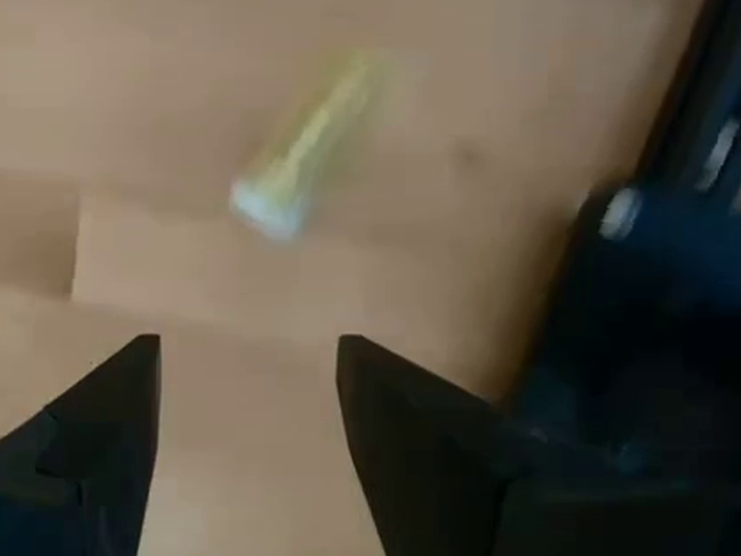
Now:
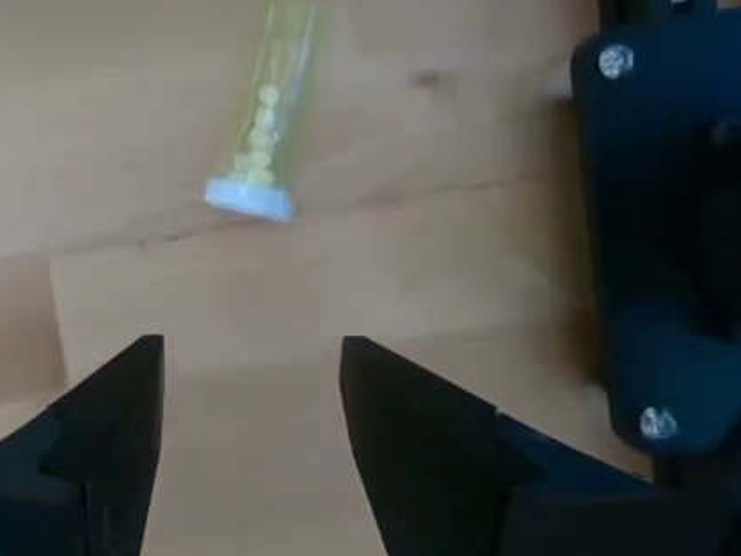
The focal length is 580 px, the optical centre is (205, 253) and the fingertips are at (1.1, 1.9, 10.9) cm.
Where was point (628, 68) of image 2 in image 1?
[628, 225]
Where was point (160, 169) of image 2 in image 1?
[202, 157]
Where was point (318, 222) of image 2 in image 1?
[317, 244]
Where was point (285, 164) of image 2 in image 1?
[307, 188]
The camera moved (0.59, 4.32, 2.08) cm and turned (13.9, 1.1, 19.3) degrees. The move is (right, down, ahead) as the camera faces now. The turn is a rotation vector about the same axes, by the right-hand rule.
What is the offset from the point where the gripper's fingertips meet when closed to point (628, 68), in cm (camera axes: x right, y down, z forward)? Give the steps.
In image 1: (628, 225)
Lens distortion: small
Without the rotation = (628, 225) rotated by (-13.9, -1.1, -19.3) degrees = (598, 229)
Parallax in y = 229 - 68 = 161 px
Pixels from centre = 229 - 253 = -24 px
Depth = (focal length · move down - pixels from centre · move ahead) / parallax = (580 · 4.32 - (-24) · 2.08) / 161 = (2505.6 - (-49.92)) / 161 = 2555.52 / 161 = 15.9 cm
Right of the camera = (x - centre x) · depth / focal length = (628 - 205) · 15.9 / 580 = 11.6 cm
Down from the camera = (y - centre y) · depth / focal length = (68 - 253) · 15.9 / 580 = -5.1 cm
From the fingertips = (right, down, depth) - fingertips = (11.6, -5.1, 15.9) - (1.1, 1.9, 10.9) = (10.5, -7.0, 5.0) cm
Would the fingertips close on that exact spot? no
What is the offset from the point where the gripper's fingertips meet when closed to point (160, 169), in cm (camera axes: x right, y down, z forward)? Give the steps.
In image 1: (202, 157)
Lens distortion: small
Without the rotation = (202, 157) rotated by (-13.9, -1.1, -19.3) degrees = (183, 304)
Parallax in y = 304 - 169 = 135 px
Pixels from centre = 304 - 253 = 51 px
Depth = (focal length · move down - pixels from centre · move ahead) / parallax = (580 · 4.32 - 51 · 2.08) / 135 = (2505.6 - 106.08) / 135 = 2399.52 / 135 = 17.8 cm
Right of the camera = (x - centre x) · depth / focal length = (160 - 205) · 17.8 / 580 = -1.4 cm
Down from the camera = (y - centre y) · depth / focal length = (169 - 253) · 17.8 / 580 = -2.6 cm
From the fingertips = (right, down, depth) - fingertips = (-1.4, -2.6, 17.8) - (1.1, 1.9, 10.9) = (-2.5, -4.5, 6.9) cm
Would the fingertips close on that exact spot? no
